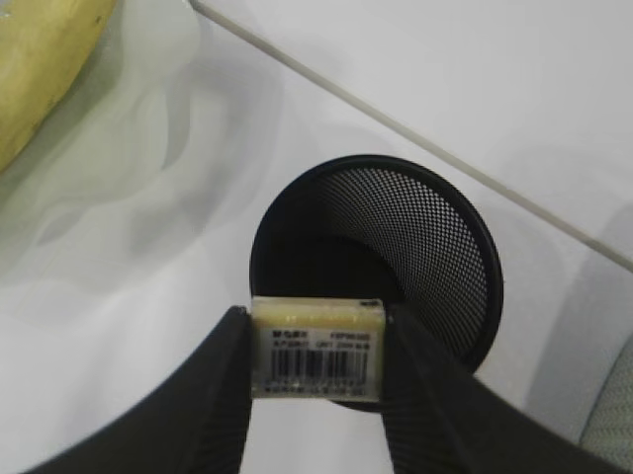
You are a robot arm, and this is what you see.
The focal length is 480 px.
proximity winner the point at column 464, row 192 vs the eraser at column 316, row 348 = The eraser at column 316, row 348
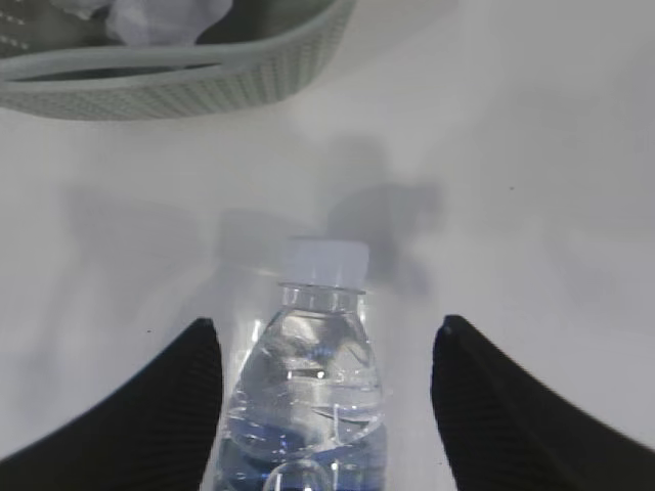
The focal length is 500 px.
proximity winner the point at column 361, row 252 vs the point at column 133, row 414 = The point at column 133, row 414
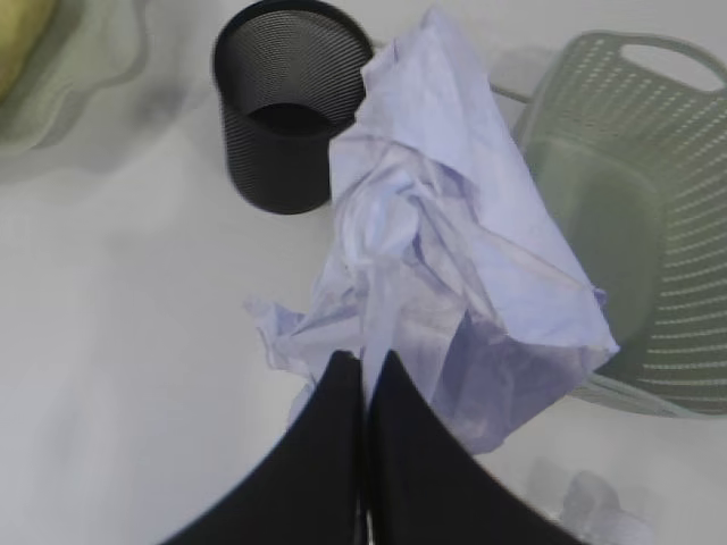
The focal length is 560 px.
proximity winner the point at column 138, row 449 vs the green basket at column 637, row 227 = The point at column 138, row 449
